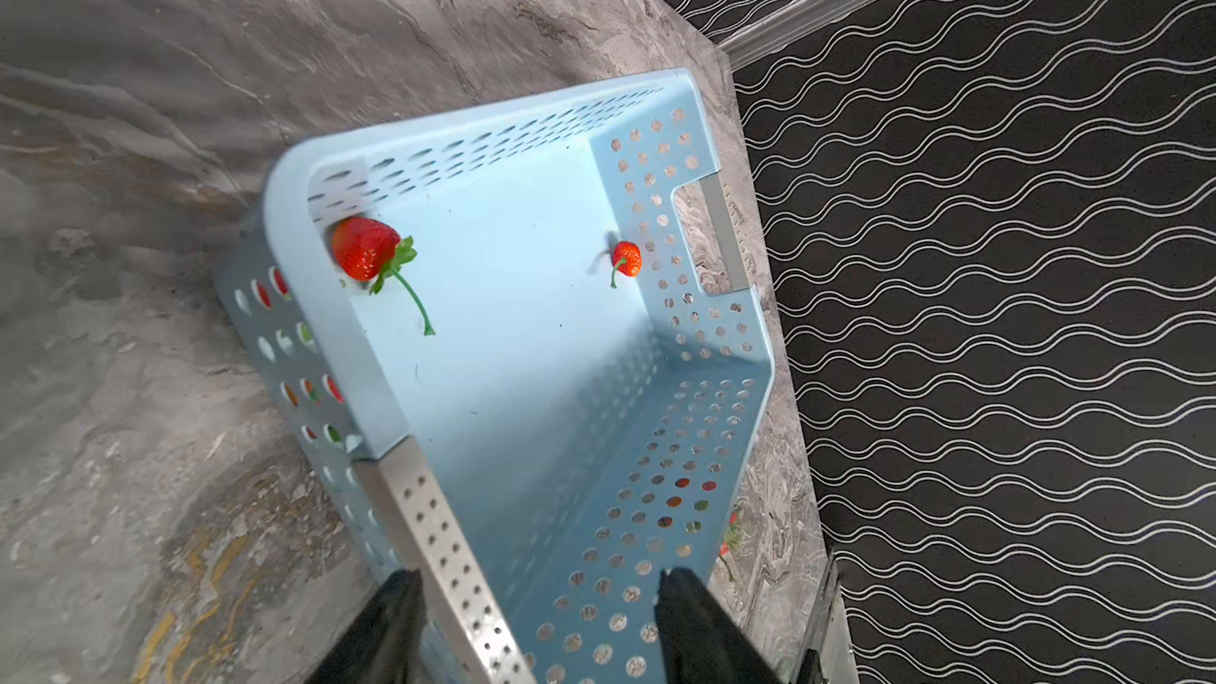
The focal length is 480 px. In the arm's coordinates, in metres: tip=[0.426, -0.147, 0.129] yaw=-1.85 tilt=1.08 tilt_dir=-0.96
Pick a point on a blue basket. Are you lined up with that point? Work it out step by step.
Blue basket: pixel (578, 403)
Spot straight below the gripper: (447, 580)
Gap right in the image ≈ 0.162 m
Gap up in the image ≈ 0.066 m
Image right, in the arm's axes = (cos(yaw), sin(yaw)) = (cos(-1.85), sin(-1.85)) = (-0.276, -0.961)
Image up, in the arm's axes = (-sin(yaw), cos(yaw)) = (0.961, -0.276)
Move = gap right * image right + gap up * image up = 0.162 * (-0.276, -0.961) + 0.066 * (0.961, -0.276) = (0.019, -0.174) m
Target = tip + move = (0.426, -0.147) + (0.019, -0.174) = (0.445, -0.321) m
Distance to move = sqrt(0.019^2 + (-0.174)^2) = 0.175 m
Lined up (within 0.02 m)? 0.175 >= 0.02, so no
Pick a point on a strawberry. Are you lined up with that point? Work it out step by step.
Strawberry: pixel (369, 249)
Spot straight below the gripper: (447, 580)
Gap right in the image ≈ 0.006 m, ignoring height (the point only appears left of the landing spot because of the viewpoint)
Gap up in the image ≈ 0.105 m
Image right, in the arm's axes = (cos(yaw), sin(yaw)) = (cos(-1.85), sin(-1.85)) = (-0.276, -0.961)
Image up, in the arm's axes = (-sin(yaw), cos(yaw)) = (0.961, -0.276)
Move = gap right * image right + gap up * image up = 0.006 * (-0.276, -0.961) + 0.105 * (0.961, -0.276) = (0.099, -0.035) m
Target = tip + move = (0.426, -0.147) + (0.099, -0.035) = (0.525, -0.182) m
Distance to move = sqrt(0.099^2 + (-0.035)^2) = 0.105 m
Lined up (within 0.02 m)? 0.105 >= 0.02, so no
